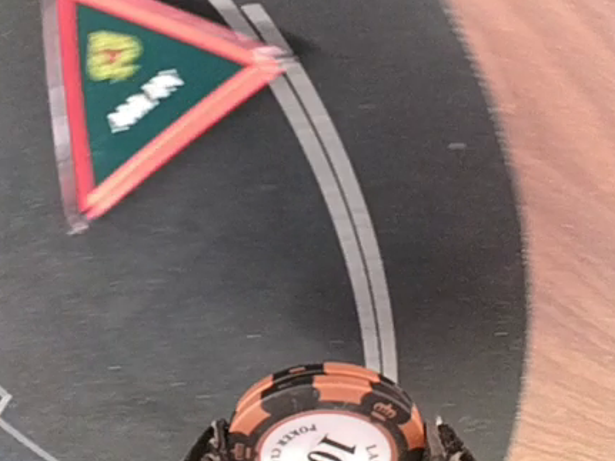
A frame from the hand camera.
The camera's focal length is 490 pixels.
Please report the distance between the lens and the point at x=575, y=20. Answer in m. 0.126
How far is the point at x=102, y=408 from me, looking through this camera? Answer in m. 0.131
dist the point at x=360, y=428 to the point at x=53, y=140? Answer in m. 0.102
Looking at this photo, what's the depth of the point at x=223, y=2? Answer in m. 0.114
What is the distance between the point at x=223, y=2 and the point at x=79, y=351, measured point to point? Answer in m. 0.105
